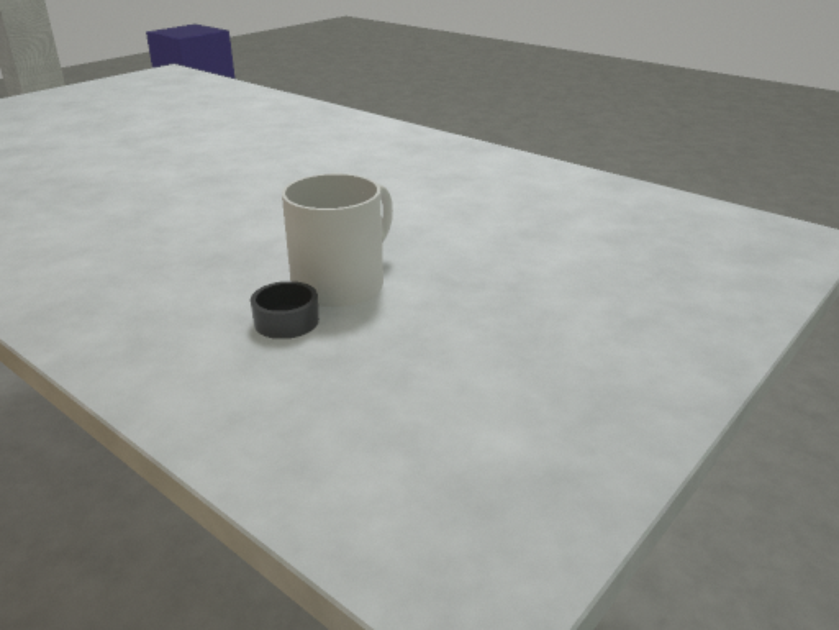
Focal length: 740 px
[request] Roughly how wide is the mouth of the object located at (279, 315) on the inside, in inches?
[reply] 2
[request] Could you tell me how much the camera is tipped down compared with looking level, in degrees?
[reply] 31
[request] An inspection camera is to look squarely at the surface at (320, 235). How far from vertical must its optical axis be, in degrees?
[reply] 90
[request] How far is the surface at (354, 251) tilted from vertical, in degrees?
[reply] 0
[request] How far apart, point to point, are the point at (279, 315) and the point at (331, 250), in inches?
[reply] 3
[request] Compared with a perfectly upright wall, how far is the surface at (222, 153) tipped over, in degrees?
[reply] 90
